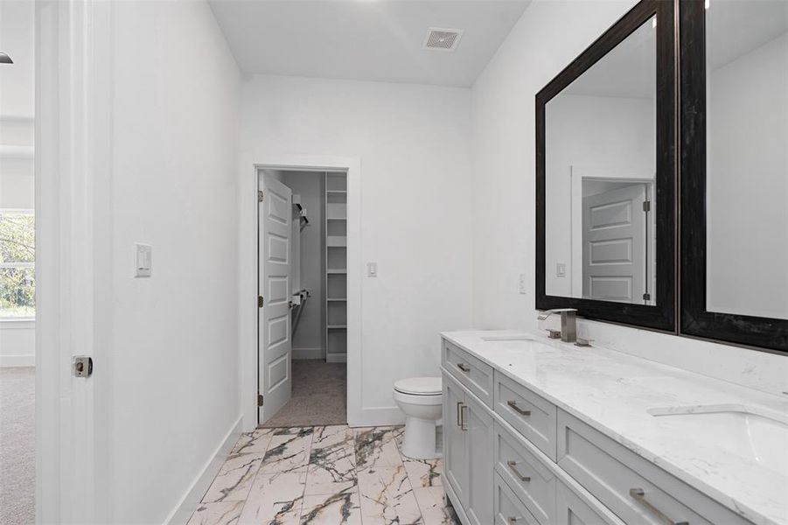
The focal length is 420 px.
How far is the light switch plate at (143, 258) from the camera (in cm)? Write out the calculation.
Edge pixels: (143, 244), (143, 277)
Real span ≈ 12.9 cm
Apparent span = 277 - 244 = 33 px
Depth = focal length * real span / apparent span = 420 * 12.9 / 33 = 164.2 cm
